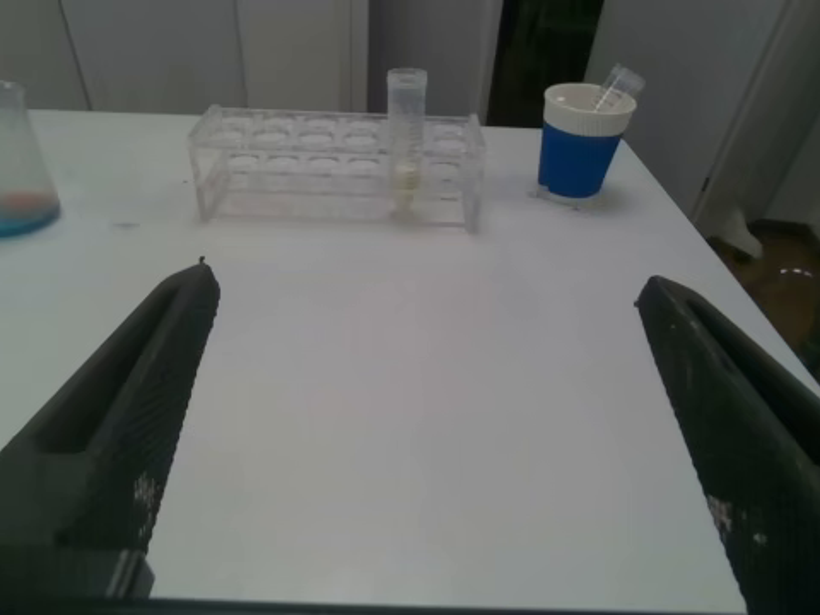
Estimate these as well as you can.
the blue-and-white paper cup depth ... 18.5 in
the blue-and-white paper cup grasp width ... 2.6 in
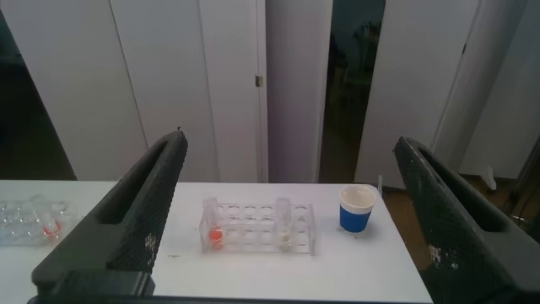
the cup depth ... 23.9 in
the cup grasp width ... 2.5 in
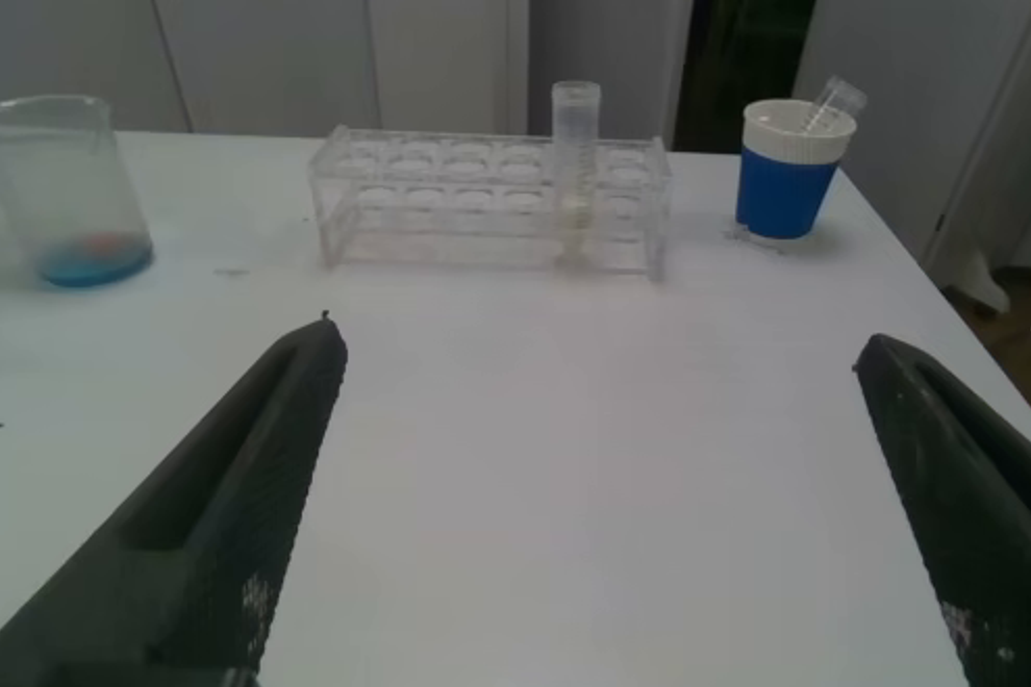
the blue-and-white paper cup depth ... 18.6 in
